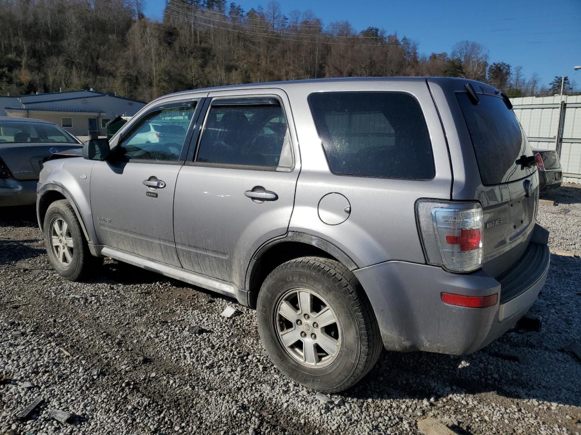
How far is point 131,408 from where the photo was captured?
2.75 m

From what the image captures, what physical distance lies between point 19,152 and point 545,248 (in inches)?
292

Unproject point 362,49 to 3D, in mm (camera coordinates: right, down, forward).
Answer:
(7436, -17383, 46750)

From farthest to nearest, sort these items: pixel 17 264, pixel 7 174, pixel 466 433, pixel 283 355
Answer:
pixel 7 174, pixel 17 264, pixel 283 355, pixel 466 433

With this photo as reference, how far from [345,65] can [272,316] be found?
40246mm

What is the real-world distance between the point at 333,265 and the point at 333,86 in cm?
118

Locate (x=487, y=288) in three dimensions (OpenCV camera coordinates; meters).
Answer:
(1.04, 0.38, 2.39)

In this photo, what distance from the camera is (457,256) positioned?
2.38 m

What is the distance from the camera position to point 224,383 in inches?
119

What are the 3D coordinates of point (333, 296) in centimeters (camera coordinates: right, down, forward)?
(26, 47, 272)

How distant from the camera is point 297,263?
290 centimetres

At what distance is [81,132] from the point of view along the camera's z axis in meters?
49.5

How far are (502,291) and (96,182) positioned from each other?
3629mm

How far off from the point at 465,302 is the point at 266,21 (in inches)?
3078

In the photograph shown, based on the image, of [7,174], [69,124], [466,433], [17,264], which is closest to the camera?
[466,433]

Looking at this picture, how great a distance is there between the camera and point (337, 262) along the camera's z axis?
2.79 meters

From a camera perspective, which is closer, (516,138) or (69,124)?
(516,138)

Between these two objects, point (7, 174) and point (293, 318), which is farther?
point (7, 174)

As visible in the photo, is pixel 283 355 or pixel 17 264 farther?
pixel 17 264

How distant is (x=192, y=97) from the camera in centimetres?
381

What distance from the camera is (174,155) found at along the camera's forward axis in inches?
150

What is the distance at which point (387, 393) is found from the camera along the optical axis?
9.72 feet

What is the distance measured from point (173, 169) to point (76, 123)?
51.6m
